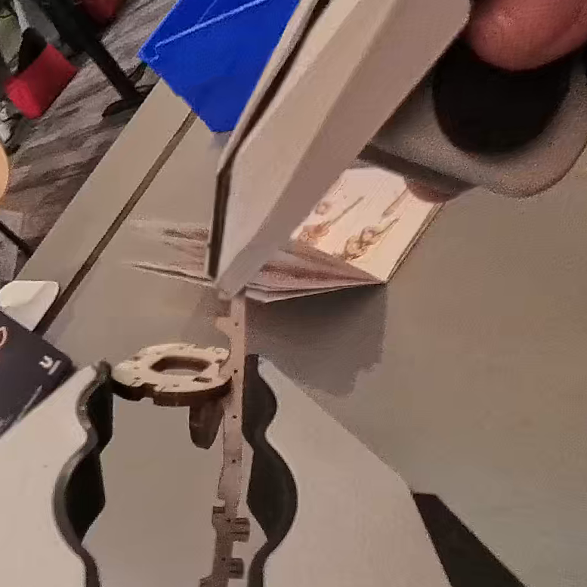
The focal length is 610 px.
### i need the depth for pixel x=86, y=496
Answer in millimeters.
About 93 millimeters.

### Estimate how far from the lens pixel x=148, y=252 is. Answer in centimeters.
About 56.9 centimeters.

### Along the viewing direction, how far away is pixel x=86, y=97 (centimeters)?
About 396.1 centimeters.

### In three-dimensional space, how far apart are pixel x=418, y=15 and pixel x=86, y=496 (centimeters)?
About 9.4 centimeters.

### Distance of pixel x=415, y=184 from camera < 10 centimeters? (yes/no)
No.

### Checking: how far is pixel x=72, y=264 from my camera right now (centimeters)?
About 65.5 centimeters.

